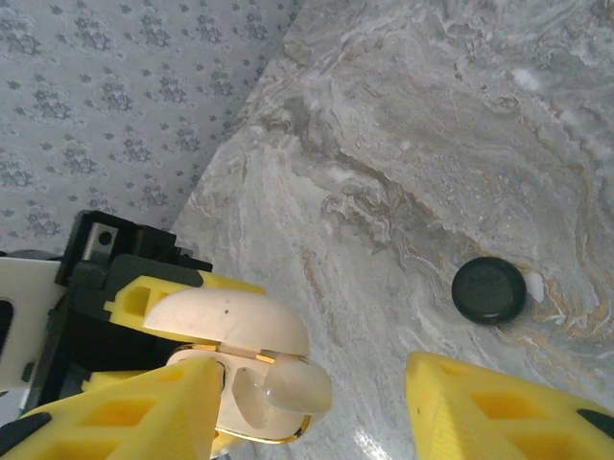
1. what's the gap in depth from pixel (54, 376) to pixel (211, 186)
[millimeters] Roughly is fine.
467 millimetres.
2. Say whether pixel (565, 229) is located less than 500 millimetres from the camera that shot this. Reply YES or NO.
YES.
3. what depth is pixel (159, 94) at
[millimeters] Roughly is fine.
605 millimetres.
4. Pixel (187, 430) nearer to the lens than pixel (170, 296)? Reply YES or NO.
YES.
